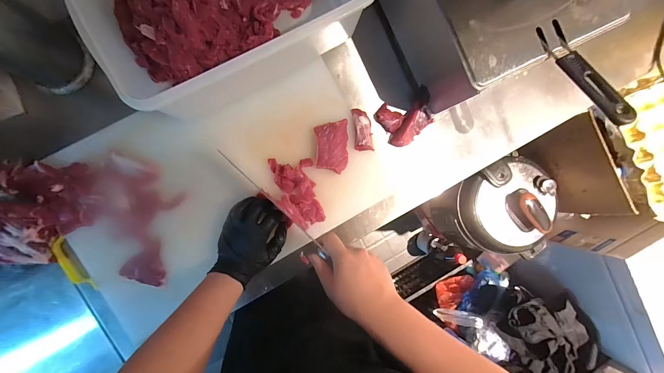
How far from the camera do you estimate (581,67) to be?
38.8 centimetres

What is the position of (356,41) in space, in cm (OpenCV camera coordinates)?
(4.6, -27.9, 54.2)

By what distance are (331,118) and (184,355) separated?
0.413 m

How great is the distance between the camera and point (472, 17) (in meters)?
0.388

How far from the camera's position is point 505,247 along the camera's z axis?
715mm

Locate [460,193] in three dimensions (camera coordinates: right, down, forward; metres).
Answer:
(0.340, 0.017, 0.743)

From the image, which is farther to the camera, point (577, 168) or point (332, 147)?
point (577, 168)

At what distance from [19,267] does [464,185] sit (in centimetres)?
93.4

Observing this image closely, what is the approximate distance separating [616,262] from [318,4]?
33.83 inches

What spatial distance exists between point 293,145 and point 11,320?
57.2 cm

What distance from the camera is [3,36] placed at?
0.359 meters

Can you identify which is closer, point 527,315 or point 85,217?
point 85,217

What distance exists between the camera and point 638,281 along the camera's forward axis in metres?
1.142

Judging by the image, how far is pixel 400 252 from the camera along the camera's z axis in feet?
4.353

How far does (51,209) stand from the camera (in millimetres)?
453

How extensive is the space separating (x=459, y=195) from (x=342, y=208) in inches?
15.04

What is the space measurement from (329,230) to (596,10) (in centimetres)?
52.1

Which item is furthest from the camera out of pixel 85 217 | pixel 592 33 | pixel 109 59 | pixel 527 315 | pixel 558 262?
pixel 558 262

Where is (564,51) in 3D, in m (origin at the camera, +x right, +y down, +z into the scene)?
(0.328, -0.190, 0.397)

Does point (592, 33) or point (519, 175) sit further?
point (519, 175)

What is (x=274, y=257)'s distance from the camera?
0.479 meters

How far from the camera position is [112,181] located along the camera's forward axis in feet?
1.571

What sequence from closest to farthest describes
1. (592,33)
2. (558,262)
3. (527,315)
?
(592,33)
(527,315)
(558,262)
